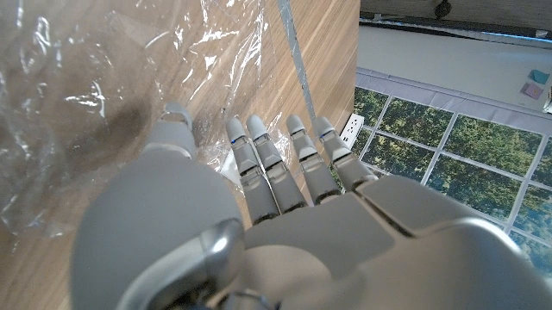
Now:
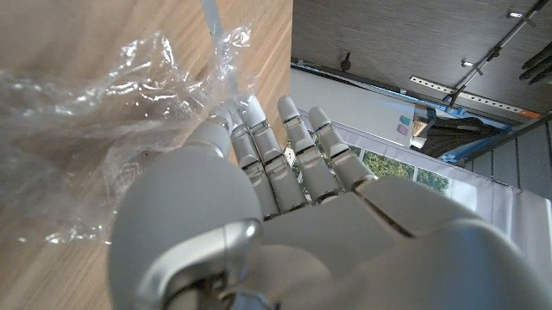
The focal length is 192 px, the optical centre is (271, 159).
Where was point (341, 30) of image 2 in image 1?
out of view
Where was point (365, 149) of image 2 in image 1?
[459, 113]
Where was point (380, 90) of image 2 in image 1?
[499, 37]
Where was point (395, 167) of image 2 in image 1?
[506, 136]
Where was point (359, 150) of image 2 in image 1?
[449, 114]
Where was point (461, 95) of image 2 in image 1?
out of view
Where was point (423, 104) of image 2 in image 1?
out of view
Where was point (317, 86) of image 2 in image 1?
[399, 44]
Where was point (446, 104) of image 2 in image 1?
out of view
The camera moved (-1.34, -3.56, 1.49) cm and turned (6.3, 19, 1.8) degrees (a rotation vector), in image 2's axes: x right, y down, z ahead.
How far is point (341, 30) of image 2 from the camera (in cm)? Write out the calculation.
Match in image 1: out of view, so can't triangulate
Depth by eye ≈ 146.4 cm
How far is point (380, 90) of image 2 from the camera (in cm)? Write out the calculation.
Match in image 1: (499, 37)
Lens distortion: small, but non-square pixels can throw off triangulation
Depth by eye ≈ 172.7 cm
